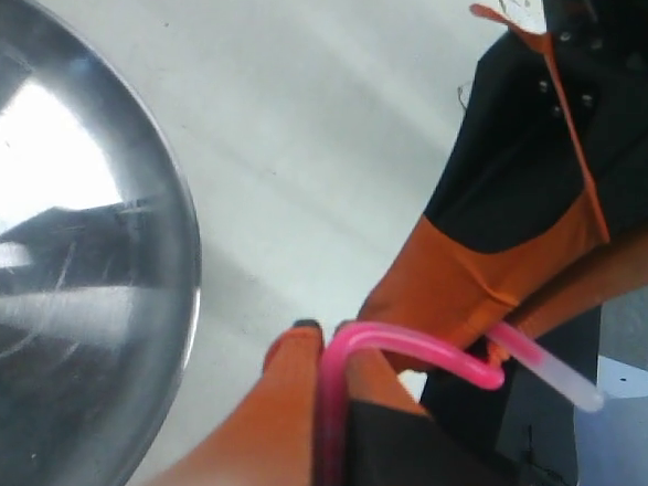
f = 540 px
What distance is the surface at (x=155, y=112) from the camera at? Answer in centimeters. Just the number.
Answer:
26.3
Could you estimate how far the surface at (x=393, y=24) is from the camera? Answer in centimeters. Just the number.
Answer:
35.0
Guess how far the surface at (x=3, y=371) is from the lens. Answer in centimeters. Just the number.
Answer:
22.2
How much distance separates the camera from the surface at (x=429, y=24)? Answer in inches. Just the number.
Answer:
14.5
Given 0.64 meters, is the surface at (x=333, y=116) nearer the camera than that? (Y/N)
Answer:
Y.
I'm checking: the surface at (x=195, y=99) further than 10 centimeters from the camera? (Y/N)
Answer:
Y.
